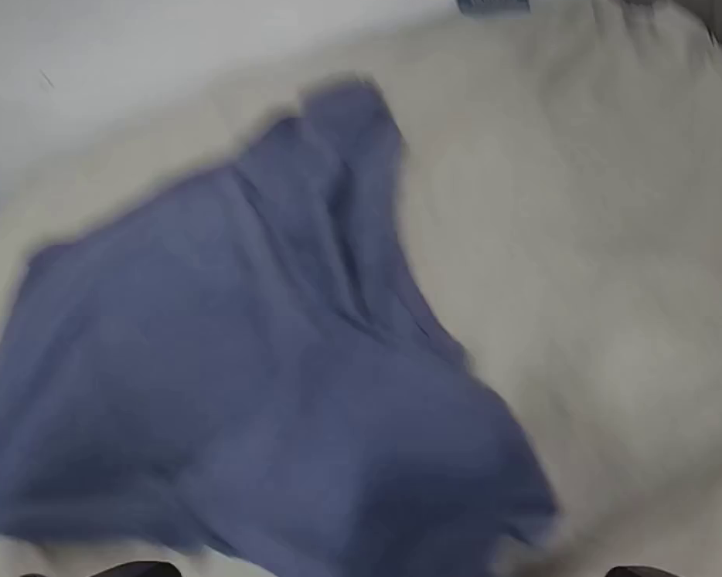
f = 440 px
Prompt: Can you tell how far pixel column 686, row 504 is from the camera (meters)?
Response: about 0.154 meters

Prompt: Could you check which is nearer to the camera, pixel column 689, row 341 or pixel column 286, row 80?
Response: pixel column 689, row 341

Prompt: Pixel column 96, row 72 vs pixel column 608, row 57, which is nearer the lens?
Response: pixel column 608, row 57

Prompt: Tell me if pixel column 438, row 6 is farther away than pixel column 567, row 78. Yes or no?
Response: yes

